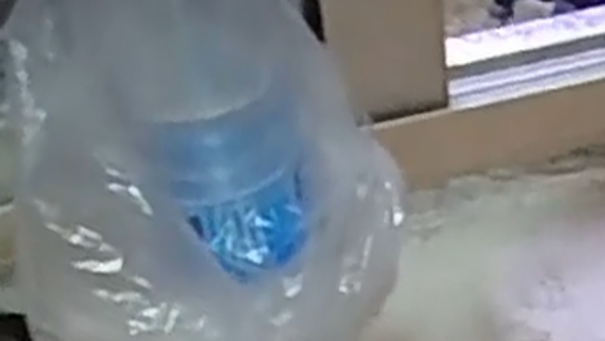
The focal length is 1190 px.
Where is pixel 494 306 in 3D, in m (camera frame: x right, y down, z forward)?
(0.081, 0.058, 0.498)

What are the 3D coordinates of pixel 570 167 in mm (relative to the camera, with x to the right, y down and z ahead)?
(122, -1, 531)

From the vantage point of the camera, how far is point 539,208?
0.54 meters

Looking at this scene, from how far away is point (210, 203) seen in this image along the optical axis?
0.42 meters

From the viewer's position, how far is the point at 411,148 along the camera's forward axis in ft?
1.67

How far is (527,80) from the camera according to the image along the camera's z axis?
553 mm

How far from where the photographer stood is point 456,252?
529mm

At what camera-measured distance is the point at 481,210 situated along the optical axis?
53.8cm

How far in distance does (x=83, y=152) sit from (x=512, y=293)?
0.21 m

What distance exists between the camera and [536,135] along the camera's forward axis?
520 millimetres

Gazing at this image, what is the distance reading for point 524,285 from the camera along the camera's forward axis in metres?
0.51

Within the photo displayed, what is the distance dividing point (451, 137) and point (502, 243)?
58mm

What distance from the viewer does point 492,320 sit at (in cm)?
49.3

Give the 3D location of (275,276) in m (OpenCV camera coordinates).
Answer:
(-0.009, 0.037, 0.418)

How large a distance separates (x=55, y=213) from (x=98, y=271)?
21mm

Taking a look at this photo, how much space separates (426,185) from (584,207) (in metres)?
0.08

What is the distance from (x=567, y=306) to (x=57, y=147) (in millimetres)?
235
